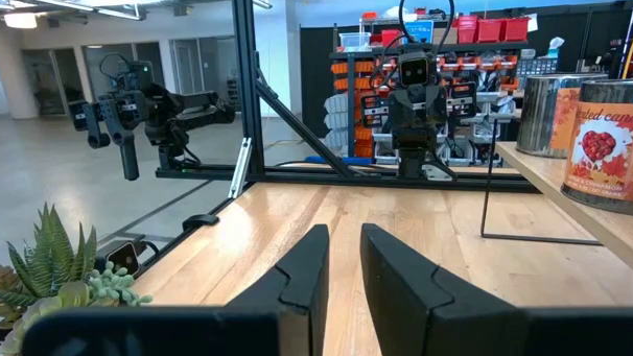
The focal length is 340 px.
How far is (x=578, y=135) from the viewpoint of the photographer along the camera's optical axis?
0.26 meters

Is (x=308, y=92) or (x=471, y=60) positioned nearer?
(x=471, y=60)

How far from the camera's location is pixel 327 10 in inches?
181.50

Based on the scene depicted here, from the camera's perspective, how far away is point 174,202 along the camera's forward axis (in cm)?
316.2

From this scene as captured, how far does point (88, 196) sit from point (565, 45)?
557.0cm

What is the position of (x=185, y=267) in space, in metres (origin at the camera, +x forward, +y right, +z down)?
(0.463, -0.182, 0.124)

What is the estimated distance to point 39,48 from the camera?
446.0 cm

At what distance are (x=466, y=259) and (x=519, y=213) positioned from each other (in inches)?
8.22

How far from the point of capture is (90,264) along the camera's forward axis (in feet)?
1.00

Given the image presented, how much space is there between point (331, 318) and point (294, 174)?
0.49 meters

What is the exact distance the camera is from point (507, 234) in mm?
526

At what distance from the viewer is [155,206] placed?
9.975 ft

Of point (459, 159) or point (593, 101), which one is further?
point (459, 159)

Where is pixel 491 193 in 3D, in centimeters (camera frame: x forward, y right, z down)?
(69.4, 35.7, 3.2)

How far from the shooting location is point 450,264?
45.2cm

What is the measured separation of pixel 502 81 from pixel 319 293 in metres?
2.43

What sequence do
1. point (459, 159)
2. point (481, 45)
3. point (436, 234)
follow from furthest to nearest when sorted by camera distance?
point (459, 159)
point (481, 45)
point (436, 234)

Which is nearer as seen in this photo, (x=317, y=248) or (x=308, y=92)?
(x=317, y=248)

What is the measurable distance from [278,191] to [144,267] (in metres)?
0.35

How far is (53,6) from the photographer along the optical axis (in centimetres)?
439.4

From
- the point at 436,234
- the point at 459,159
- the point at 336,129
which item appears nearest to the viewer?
the point at 436,234

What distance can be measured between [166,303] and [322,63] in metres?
3.70

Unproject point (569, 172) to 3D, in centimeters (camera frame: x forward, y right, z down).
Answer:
(27.3, 20.4, -0.4)
